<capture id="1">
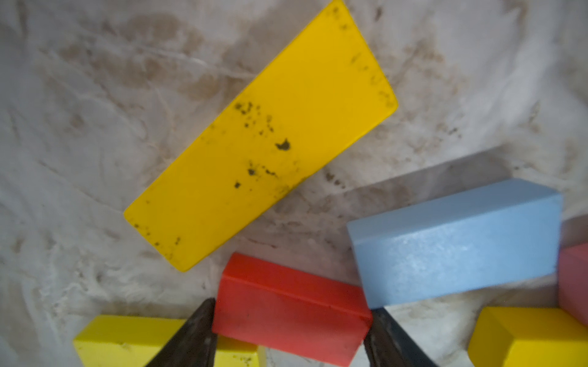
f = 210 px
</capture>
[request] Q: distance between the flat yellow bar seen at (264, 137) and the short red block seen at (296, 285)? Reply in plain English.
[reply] ~2.2 inches
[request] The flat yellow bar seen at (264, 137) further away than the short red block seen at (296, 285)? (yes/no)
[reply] No.
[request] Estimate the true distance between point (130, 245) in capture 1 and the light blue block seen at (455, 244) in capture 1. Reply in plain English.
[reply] It comes to 5.1 inches.
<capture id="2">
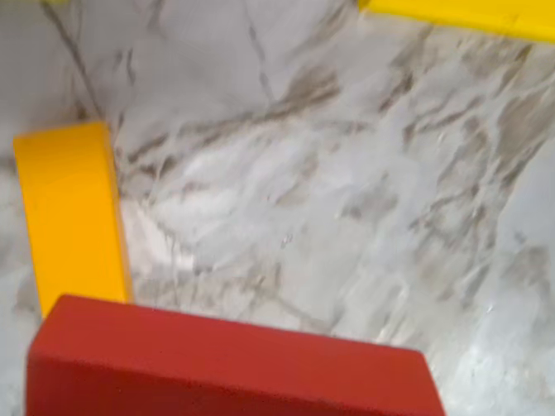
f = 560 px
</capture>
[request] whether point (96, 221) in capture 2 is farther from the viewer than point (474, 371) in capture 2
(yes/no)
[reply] No.
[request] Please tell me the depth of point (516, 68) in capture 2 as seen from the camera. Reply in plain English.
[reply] 8.3 inches, roughly.
